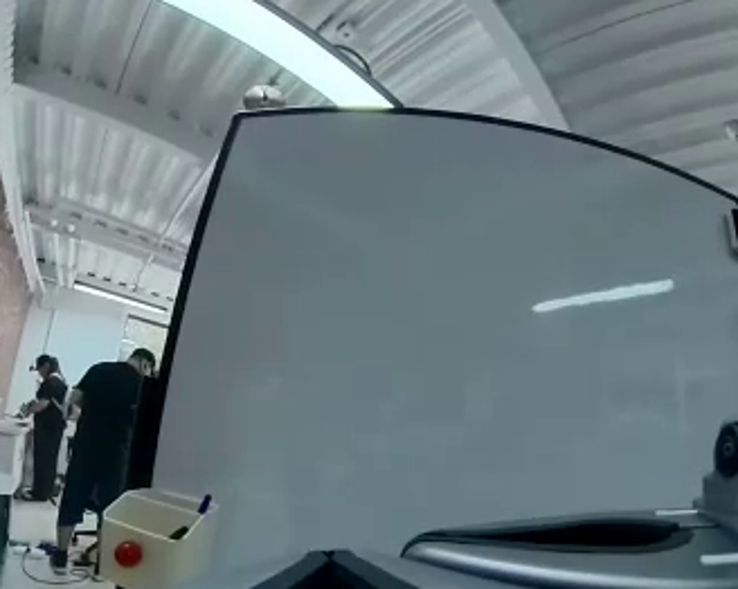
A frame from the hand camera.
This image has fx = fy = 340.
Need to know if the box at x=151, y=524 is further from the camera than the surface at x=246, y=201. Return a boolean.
false
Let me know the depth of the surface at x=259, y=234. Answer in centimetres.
Close to 55.2 cm.
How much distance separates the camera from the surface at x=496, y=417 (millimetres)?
Depth: 426 mm.
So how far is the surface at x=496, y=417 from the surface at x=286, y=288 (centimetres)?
It comes to 35.0 cm.
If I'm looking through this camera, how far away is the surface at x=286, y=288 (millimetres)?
I'd estimate 508 mm.
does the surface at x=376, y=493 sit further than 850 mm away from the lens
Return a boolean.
false
